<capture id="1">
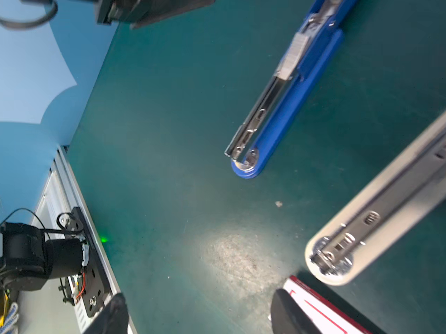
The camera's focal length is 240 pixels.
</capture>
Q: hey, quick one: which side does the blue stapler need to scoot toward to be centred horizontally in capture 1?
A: left
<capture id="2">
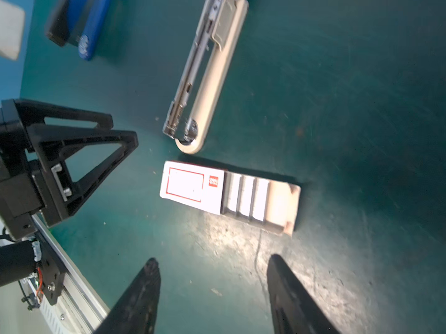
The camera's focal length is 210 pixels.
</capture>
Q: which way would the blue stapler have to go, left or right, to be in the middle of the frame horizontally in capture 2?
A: right
